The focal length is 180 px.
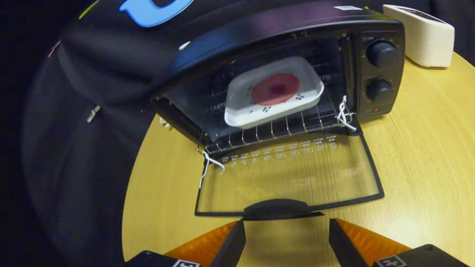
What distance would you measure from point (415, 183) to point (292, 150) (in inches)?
6.93

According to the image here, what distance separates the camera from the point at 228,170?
282mm

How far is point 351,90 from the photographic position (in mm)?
158

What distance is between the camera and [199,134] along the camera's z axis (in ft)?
0.877

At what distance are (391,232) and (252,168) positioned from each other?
0.698 feet

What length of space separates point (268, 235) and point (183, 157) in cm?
25.1

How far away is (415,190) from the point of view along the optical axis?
11.2 centimetres

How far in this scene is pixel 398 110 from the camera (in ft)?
0.591

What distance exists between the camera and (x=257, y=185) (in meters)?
0.238

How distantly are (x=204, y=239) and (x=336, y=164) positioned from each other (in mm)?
178

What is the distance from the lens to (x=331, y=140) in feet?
0.702

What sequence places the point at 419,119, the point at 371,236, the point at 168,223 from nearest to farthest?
1. the point at 371,236
2. the point at 419,119
3. the point at 168,223

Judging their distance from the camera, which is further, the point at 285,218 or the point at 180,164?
the point at 180,164

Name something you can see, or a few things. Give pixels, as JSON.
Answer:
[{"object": "toaster oven", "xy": [293, 32]}, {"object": "cream-coloured box", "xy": [425, 35]}, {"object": "glass door", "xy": [293, 176]}, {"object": "white tray", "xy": [244, 110]}, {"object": "pale wood-grain bench", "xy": [453, 164]}, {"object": "wire rack", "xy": [271, 135]}]

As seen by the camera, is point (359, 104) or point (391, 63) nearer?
point (391, 63)

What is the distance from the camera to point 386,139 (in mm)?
172

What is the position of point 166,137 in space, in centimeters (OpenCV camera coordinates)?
(-19.9, 0.9, 46.4)

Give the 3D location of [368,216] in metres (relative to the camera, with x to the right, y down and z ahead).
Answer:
(0.136, 0.105, 0.133)
